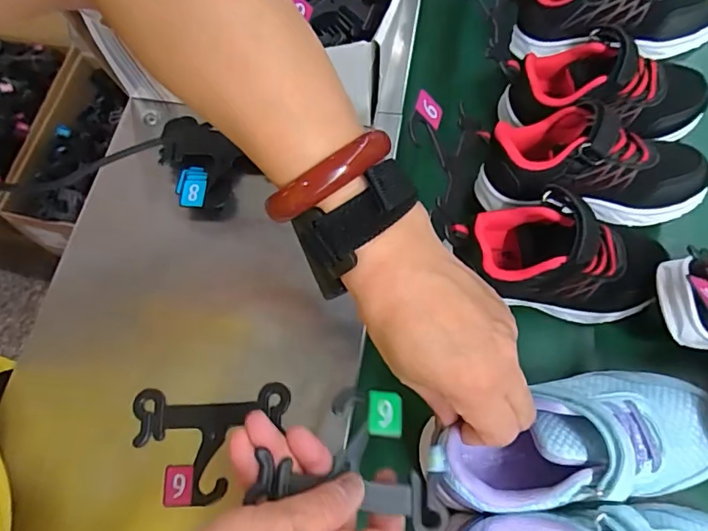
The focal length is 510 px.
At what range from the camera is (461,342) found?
0.785 ft

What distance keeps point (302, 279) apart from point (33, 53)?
1.084 metres

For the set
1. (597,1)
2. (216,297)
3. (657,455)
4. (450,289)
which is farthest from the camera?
(216,297)

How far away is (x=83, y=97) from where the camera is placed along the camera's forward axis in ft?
3.744

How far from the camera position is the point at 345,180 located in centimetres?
23.3

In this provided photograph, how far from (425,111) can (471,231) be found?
0.083m

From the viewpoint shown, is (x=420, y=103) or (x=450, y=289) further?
(x=420, y=103)

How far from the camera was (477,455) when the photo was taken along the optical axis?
0.321 meters

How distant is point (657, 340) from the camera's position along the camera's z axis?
0.365 meters

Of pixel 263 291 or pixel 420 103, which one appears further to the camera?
pixel 263 291

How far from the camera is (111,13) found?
0.700 feet

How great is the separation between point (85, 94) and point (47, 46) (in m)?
0.166

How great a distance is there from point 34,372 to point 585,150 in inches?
18.25

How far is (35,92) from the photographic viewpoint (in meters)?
1.089

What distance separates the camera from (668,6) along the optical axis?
0.409 metres

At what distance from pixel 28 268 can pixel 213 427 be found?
3.530ft

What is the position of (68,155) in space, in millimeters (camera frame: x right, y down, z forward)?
(-624, -239, 1093)

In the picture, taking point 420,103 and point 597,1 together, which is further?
point 597,1

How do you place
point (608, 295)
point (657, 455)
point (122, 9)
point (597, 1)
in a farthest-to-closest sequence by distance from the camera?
point (597, 1) → point (608, 295) → point (657, 455) → point (122, 9)

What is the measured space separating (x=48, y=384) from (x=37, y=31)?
1053 mm

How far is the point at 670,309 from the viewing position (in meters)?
0.326

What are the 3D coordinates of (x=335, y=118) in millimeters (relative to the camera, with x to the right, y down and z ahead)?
(-9, -68, 235)

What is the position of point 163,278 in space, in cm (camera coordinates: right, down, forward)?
(-17.5, 1.2, 46.1)
